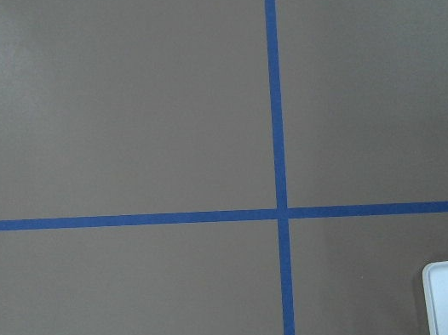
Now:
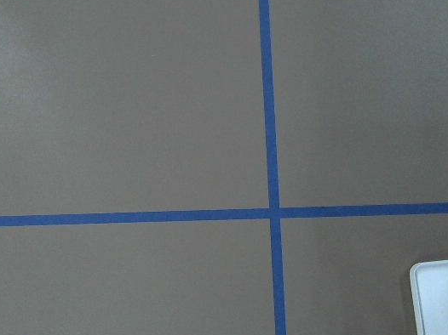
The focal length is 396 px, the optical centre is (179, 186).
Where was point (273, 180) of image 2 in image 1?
[281, 180]
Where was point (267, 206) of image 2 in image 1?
[274, 206]
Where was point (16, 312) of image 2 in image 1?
[21, 317]
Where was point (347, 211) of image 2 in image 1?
[356, 210]
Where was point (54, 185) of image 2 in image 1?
[57, 188]
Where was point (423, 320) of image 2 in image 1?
[437, 321]
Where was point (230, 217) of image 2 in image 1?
[237, 218]
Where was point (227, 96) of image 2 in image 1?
[232, 94]
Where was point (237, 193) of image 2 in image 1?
[243, 193]
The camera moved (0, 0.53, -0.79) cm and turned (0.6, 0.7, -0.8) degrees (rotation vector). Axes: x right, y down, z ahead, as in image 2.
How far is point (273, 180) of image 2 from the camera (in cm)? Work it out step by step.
In image 1: (281, 180)
Lens distortion: small
With the camera's turn undone = (281, 180) rotated by (-0.6, -0.7, 0.8) degrees = (276, 186)
Shift in y = 186 - 180 = 6 px, too small to triangulate
Estimated depth ≈ 38.2 cm
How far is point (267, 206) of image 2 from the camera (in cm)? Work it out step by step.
In image 1: (274, 206)
Lens distortion: small
With the camera's turn undone = (274, 206) rotated by (-0.6, -0.7, 0.8) degrees = (269, 211)
Shift in y = 211 - 206 = 5 px, too small to triangulate
Estimated depth ≈ 38.1 cm
